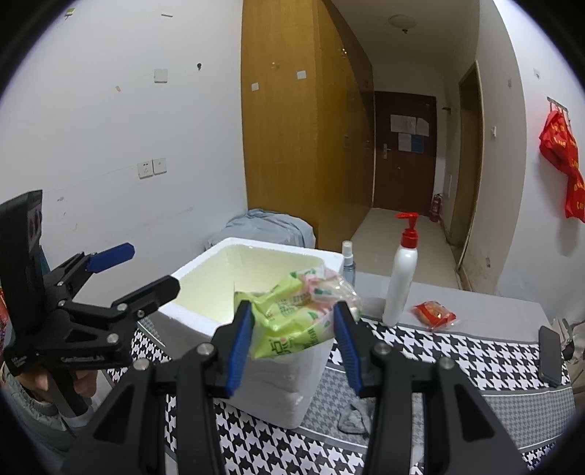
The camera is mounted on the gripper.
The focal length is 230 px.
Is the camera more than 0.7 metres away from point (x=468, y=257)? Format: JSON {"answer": true}
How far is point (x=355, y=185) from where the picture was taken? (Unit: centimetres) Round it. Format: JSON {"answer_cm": 236}
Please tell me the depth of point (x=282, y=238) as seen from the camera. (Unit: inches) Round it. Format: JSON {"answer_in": 52}
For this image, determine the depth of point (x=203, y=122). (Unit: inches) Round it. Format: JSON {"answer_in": 45}
